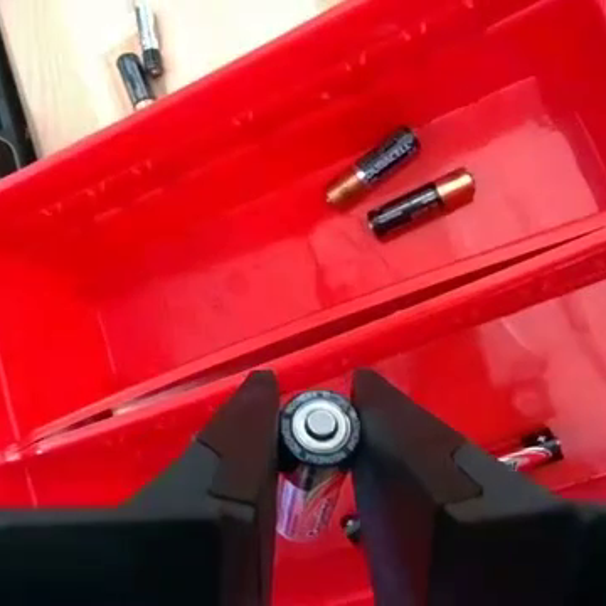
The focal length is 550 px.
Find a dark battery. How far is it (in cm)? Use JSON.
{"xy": [446, 192], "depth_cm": 24.7}
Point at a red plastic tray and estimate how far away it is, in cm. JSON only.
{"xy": [581, 310], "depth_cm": 23.7}
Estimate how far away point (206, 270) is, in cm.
29.4
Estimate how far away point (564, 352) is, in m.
0.237
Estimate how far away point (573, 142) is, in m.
0.245
